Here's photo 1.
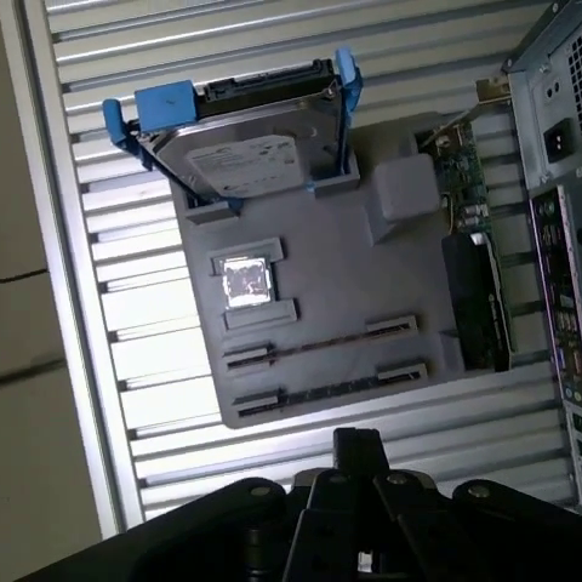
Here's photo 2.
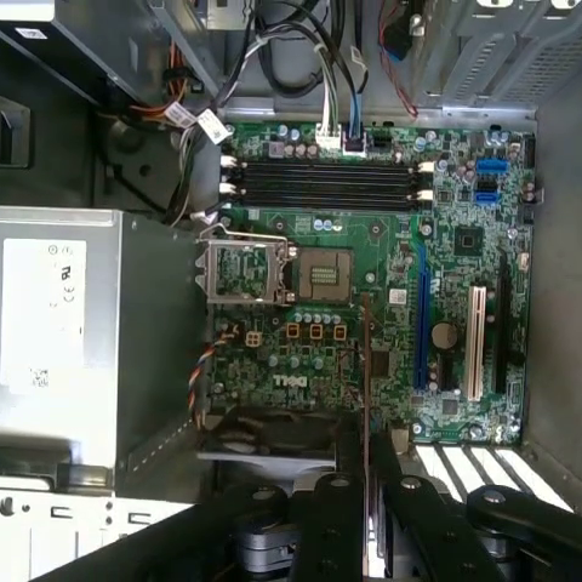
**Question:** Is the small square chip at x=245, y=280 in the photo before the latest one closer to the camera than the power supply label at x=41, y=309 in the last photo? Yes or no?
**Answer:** no

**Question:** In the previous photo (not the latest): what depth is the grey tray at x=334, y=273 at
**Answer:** 0.367 m

